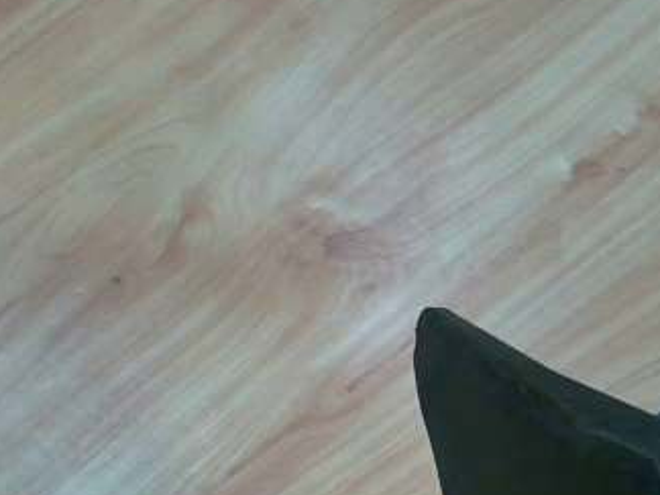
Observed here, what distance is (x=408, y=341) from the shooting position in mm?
277

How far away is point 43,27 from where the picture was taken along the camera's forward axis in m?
0.246

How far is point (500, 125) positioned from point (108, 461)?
0.175 metres

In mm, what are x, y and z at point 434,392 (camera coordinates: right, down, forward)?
(18, 25, 143)

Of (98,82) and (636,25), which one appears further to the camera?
(636,25)

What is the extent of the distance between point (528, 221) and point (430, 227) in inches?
1.29

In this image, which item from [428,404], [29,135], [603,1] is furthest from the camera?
[603,1]

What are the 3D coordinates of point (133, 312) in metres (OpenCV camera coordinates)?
(-0.066, 0.022, 0.262)

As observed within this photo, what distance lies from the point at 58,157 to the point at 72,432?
95 millimetres

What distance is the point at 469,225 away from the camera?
0.901ft

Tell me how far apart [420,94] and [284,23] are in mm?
51

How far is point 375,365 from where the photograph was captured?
0.276 meters

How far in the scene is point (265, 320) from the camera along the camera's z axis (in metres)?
0.269

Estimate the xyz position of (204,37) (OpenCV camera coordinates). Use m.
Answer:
(-0.041, -0.069, 0.254)

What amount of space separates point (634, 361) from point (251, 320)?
13.2cm

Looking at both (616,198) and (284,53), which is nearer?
(284,53)

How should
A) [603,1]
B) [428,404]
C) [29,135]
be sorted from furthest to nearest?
[603,1], [29,135], [428,404]

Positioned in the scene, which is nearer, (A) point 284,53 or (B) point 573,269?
(A) point 284,53

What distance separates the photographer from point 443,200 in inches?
10.71

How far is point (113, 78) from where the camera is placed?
0.251m

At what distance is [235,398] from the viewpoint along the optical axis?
27.1 cm

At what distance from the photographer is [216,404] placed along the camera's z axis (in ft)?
0.888

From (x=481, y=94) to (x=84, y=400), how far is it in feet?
0.552
